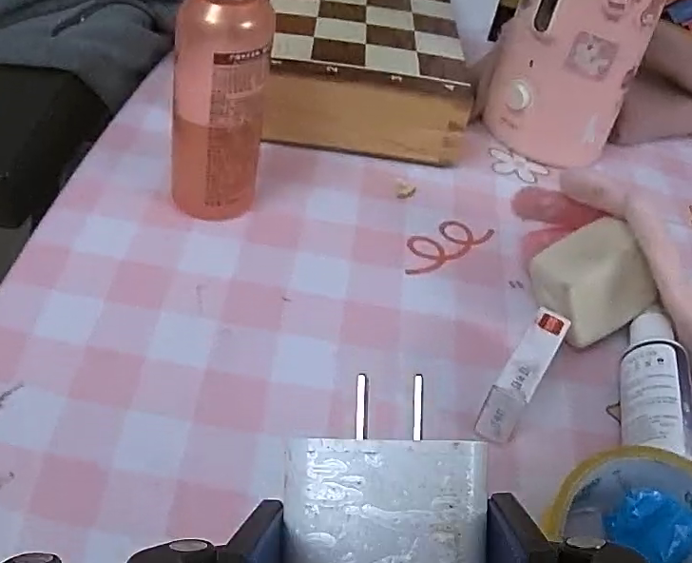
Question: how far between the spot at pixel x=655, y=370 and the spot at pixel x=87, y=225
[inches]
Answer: roughly 10.9 inches

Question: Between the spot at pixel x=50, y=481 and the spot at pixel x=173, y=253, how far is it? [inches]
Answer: roughly 5.1 inches

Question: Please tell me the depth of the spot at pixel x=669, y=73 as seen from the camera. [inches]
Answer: roughly 20.0 inches

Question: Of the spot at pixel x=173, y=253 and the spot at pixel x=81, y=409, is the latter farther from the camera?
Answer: nope

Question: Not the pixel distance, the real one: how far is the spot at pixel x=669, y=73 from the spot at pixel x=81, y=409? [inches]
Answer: roughly 19.1 inches

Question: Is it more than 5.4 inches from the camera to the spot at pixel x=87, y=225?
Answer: yep

